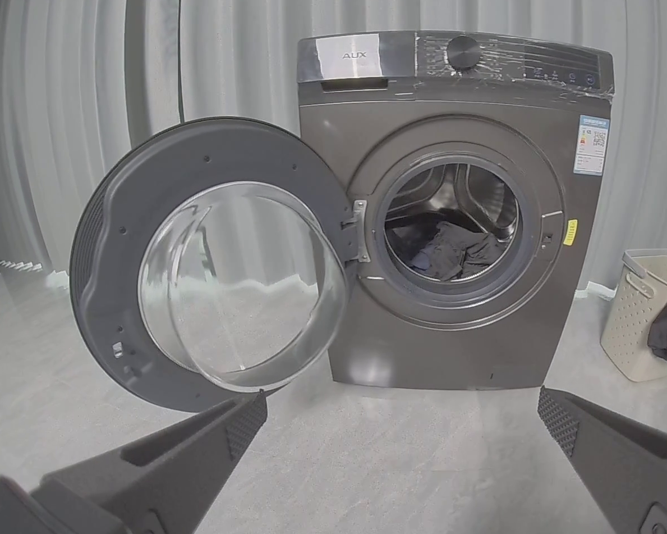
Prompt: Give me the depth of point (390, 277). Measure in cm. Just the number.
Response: 61.5

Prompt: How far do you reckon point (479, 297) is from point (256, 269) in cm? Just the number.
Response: 45.3

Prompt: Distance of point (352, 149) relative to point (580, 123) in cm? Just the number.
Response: 42.9

